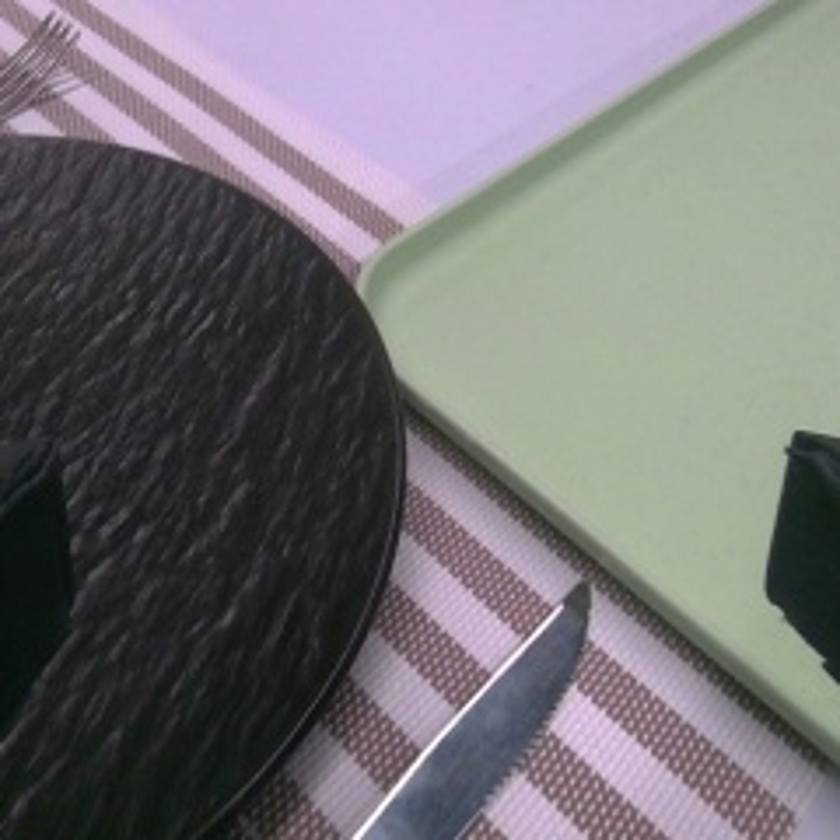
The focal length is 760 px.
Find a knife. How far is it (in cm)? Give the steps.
Location: (446, 789)
Edge pixels: (466, 705), (523, 752)
Apparent span = sqrt((523 - 466)**2 + (752 - 705)**2) = 74 px
Actual span ~ 1.4 cm
Distance = focal length * actual span / apparent span = 760 * 1.4 / 74 = 14.4 cm
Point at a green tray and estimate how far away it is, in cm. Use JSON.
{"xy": [775, 257], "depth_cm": 24.5}
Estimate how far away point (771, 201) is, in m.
0.262
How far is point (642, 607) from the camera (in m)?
0.176
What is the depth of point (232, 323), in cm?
19.7
